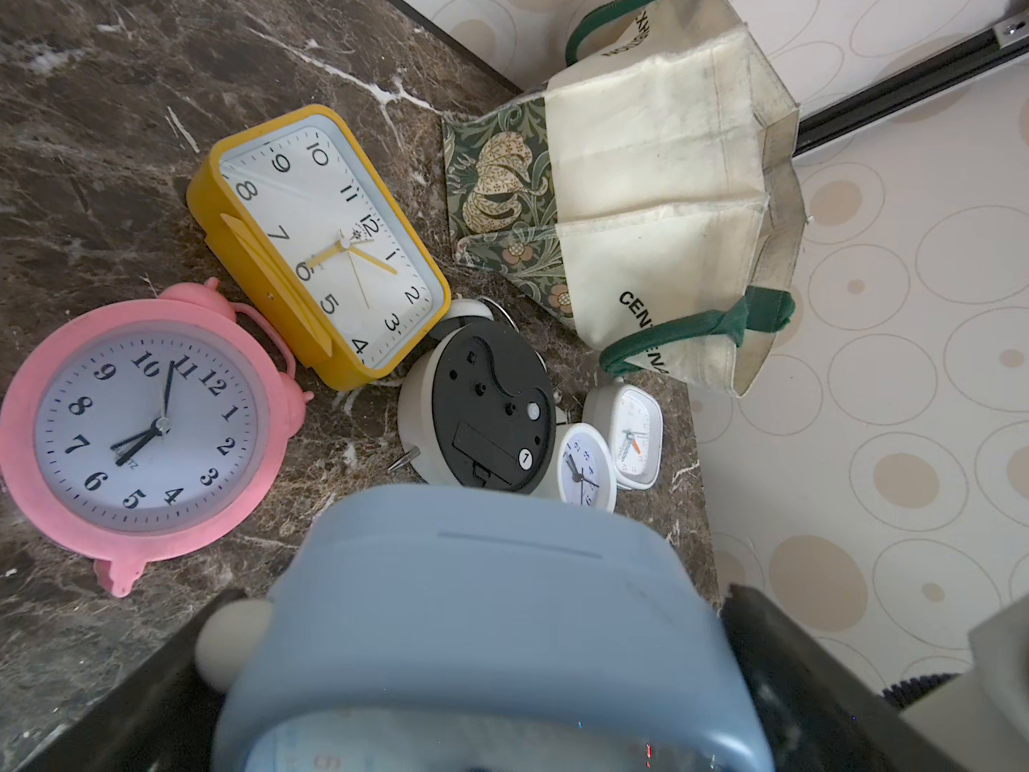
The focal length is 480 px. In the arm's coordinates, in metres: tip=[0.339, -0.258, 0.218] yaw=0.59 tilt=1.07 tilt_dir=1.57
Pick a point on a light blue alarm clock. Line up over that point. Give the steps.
Light blue alarm clock: pixel (446, 675)
Going straight down, the gripper lands at: (188, 566)
Error right in the image ≈ -0.026 m, ignoring height (the point only appears right of the landing spot because of the viewpoint)
Error up in the image ≈ -0.003 m
Image right, in the arm's axes = (cos(yaw), sin(yaw)) = (cos(0.59), sin(0.59)) = (0.831, 0.556)
Image up, in the arm's axes = (-sin(yaw), cos(yaw)) = (-0.556, 0.831)
Move = error right × image right + error up × image up = -0.026 × (0.831, 0.556) + (-0.003) × (-0.556, 0.831) = (-0.020, -0.017) m
Goal = tip + move = (0.339, -0.258) + (-0.020, -0.017) = (0.319, -0.275) m
Distance to move = √((-0.020)² + (-0.017)²) = 0.026 m
Lined up before moving (within 0.02 m)? 0.026 ≥ 0.02, so no
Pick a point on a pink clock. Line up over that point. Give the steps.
Pink clock: pixel (153, 410)
Going straight down, the gripper lands at: (188, 566)
Error right in the image ≈ -0.033 m
Error up in the image ≈ 0.063 m
Image right, in the arm's axes = (cos(yaw), sin(yaw)) = (cos(0.59), sin(0.59)) = (0.831, 0.556)
Image up, in the arm's axes = (-sin(yaw), cos(yaw)) = (-0.556, 0.831)
Move = error right × image right + error up × image up = -0.033 × (0.831, 0.556) + 0.063 × (-0.556, 0.831) = (-0.062, 0.034) m
Goal = tip + move = (0.339, -0.258) + (-0.062, 0.034) = (0.277, -0.224) m
Distance to move = √((-0.062)² + 0.034²) = 0.071 m
Lined up before moving (within 0.02 m)? 0.071 ≥ 0.02, so no
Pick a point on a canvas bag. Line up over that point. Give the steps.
Canvas bag: pixel (626, 197)
Going straight down, the gripper lands at: (188, 566)
Error right in the image ≈ 0.213 m
Error up in the image ≈ 0.234 m
Image right, in the arm's axes = (cos(yaw), sin(yaw)) = (cos(0.59), sin(0.59)) = (0.831, 0.556)
Image up, in the arm's axes = (-sin(yaw), cos(yaw)) = (-0.556, 0.831)
Move = error right × image right + error up × image up = 0.213 × (0.831, 0.556) + 0.234 × (-0.556, 0.831) = (0.047, 0.313) m
Goal = tip + move = (0.339, -0.258) + (0.047, 0.313) = (0.386, 0.055) m
Distance to move = √(0.047² + 0.313²) = 0.317 m
Lined up before moving (within 0.02 m)? 0.317 ≥ 0.02, so no
